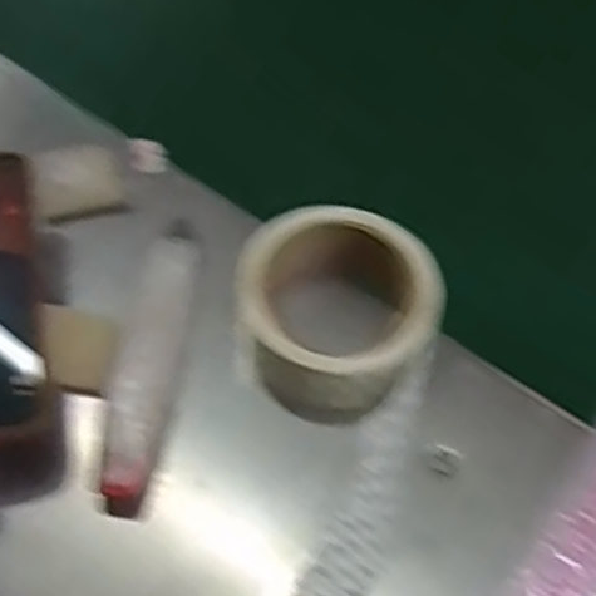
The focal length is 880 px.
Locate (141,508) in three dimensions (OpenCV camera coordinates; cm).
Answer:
(-7.6, 10.2, 42.3)

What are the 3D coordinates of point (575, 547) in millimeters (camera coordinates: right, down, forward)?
(125, 112, 385)

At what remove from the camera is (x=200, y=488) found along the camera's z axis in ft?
1.346

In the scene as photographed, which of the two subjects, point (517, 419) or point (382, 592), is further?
point (517, 419)

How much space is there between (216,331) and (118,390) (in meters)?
0.064

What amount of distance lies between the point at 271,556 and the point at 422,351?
0.392 feet

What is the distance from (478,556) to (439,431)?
0.230 feet

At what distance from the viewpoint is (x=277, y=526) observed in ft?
1.331

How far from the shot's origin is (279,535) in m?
0.404

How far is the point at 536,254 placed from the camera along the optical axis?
0.905 meters

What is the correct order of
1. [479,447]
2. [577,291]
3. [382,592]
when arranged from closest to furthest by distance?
[382,592]
[479,447]
[577,291]

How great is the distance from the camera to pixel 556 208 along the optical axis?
35.35 inches

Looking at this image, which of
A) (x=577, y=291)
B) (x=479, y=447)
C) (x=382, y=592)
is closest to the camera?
(x=382, y=592)

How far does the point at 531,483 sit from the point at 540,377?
513 mm

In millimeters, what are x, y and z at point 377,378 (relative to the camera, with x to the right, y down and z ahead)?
(38, 39, 420)

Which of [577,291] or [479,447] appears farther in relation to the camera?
[577,291]

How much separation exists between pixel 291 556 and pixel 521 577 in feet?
0.341

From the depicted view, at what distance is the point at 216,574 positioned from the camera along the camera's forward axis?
0.393 meters

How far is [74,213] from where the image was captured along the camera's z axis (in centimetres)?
49.2

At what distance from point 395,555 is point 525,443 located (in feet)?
0.294

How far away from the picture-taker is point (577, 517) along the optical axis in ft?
1.286

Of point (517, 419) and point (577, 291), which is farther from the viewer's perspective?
point (577, 291)

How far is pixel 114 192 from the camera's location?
50.4 cm
